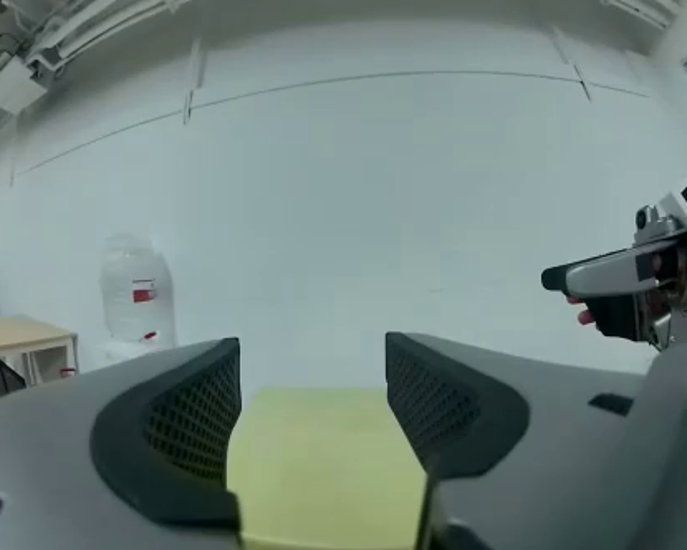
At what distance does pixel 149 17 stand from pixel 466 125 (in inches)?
104.38

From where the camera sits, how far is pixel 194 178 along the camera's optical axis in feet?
3.509

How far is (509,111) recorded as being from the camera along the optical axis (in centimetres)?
101.5

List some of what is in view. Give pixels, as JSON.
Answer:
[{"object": "distant cloth", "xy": [325, 479]}]

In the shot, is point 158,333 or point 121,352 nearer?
point 121,352

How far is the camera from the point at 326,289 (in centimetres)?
107.2

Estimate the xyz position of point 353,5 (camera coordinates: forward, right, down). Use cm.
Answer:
(100.8, 12.6, -165.1)

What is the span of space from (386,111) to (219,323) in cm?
129.3

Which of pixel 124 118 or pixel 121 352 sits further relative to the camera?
pixel 124 118

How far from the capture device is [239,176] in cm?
106.4

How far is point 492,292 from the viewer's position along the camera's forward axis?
3.448 feet

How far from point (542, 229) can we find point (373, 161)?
2.854 feet

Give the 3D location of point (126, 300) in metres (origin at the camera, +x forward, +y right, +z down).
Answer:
(0.871, -0.932, 0.158)

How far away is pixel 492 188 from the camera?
40.77 inches

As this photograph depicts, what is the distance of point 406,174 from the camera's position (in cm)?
104.4

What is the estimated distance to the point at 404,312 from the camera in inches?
41.86

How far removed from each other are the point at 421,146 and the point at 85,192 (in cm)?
210.8
